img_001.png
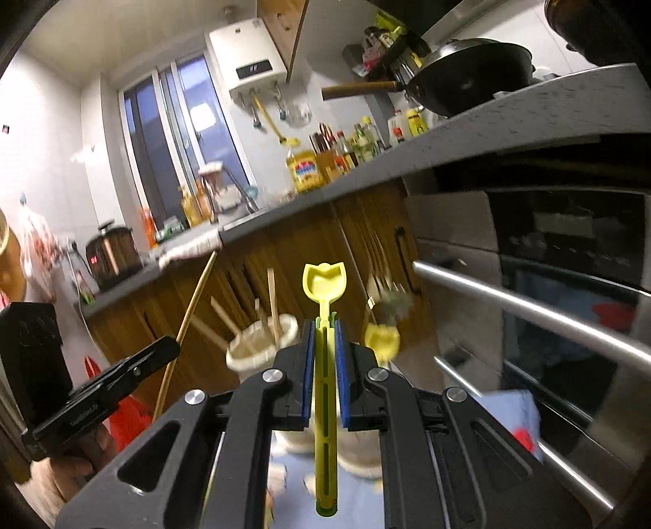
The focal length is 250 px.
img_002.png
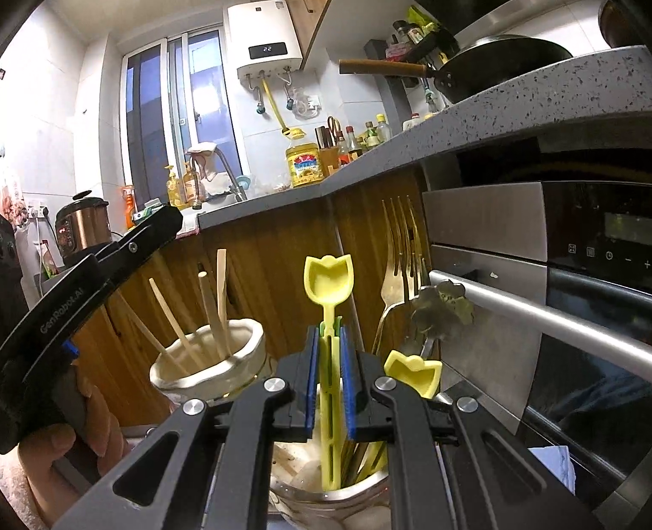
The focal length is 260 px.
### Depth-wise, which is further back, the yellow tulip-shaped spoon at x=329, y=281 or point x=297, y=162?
point x=297, y=162

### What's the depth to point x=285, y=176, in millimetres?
1229 mm

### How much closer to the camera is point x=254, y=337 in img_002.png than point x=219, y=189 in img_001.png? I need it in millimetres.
945 mm

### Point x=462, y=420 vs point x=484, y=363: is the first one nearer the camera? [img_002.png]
yep

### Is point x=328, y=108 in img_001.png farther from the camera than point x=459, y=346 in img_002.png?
yep

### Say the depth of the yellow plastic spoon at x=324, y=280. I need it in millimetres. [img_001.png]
162 mm

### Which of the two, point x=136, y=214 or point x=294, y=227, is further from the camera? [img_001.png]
point x=136, y=214

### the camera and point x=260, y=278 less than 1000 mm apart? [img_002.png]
yep

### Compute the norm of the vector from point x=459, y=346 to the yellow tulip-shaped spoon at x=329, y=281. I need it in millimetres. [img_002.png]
311 mm

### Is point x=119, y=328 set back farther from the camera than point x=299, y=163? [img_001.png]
nope

